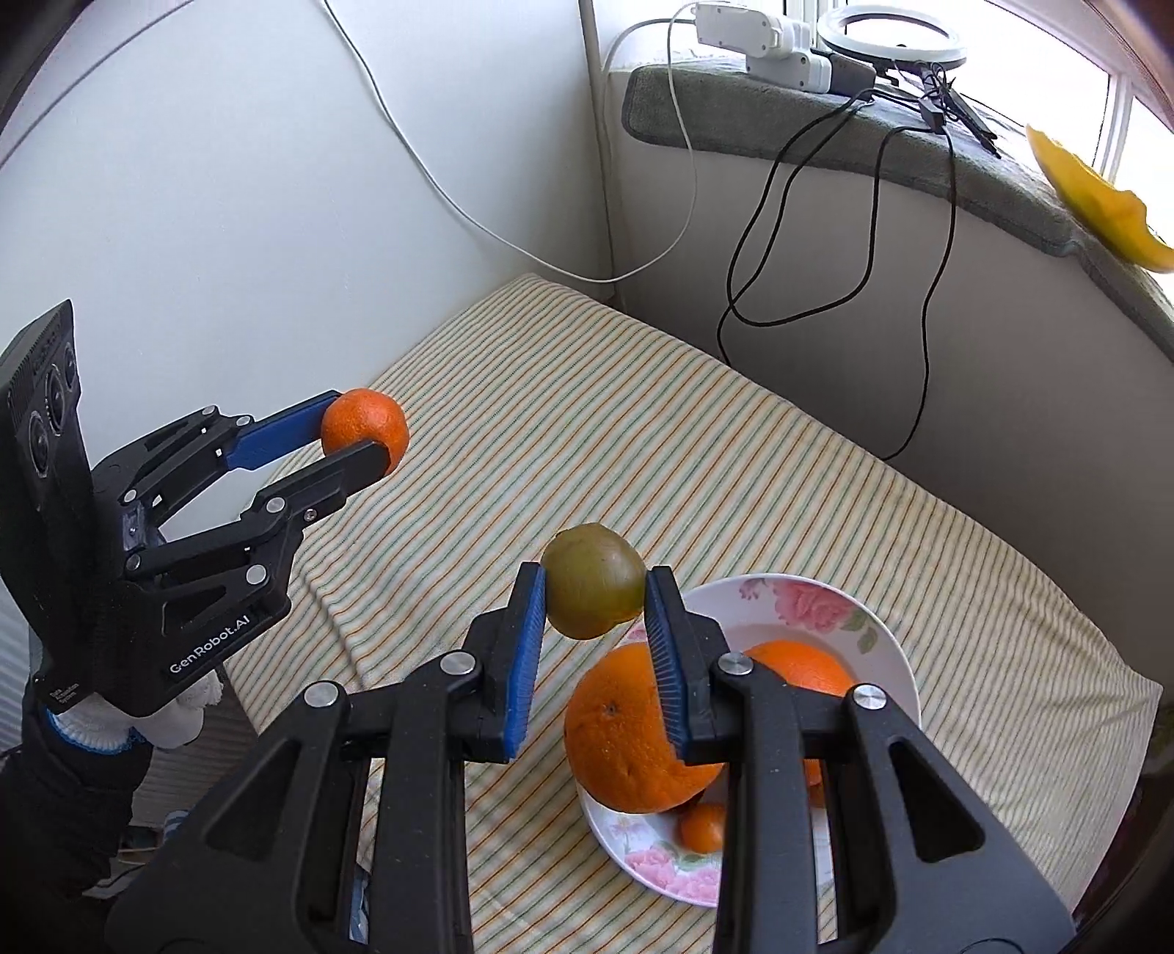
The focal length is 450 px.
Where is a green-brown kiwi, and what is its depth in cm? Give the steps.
Pixel: (594, 591)
Edges: (588, 523), (602, 635)
Span in pixels = √((602 - 588)² + (635 - 523)²) = 113 px
True span ≈ 3.2 cm
Distance = focal length × true span / span in pixels = 450 × 3.2 / 113 = 12.7 cm
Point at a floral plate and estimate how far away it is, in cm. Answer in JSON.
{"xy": [880, 646], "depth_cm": 18.7}
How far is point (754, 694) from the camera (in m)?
0.069
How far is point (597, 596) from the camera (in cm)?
11.7
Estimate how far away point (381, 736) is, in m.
0.063
